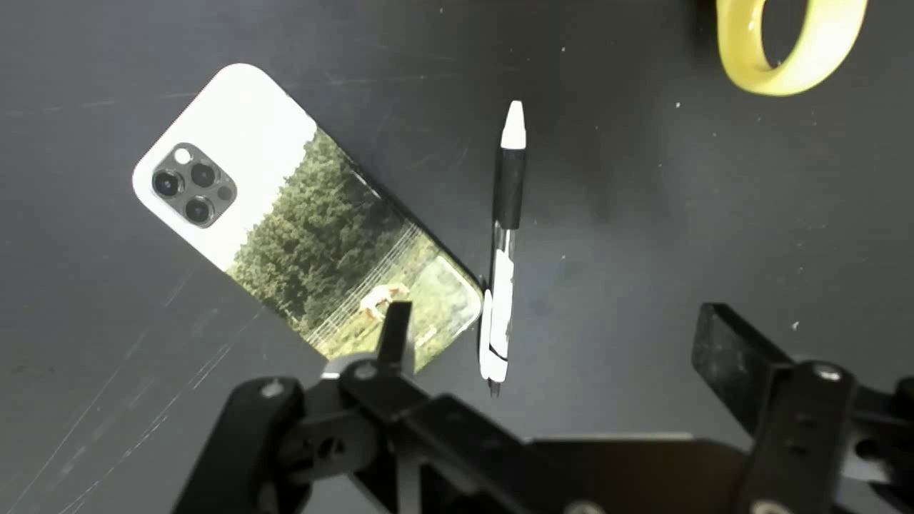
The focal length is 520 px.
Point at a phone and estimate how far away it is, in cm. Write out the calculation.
Position in the image: (314, 215)
Opposite edges: (179, 116), (442, 352)
Size in pixels = √((442 − 179)² + (352 − 116)²) = 353 px
True size ≈ 15.1 cm
Depth = focal length × true size / size in pixels = 520 × 15.1 / 353 = 22.2 cm
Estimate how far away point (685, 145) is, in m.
0.233
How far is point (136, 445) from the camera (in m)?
0.263
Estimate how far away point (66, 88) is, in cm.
21.3
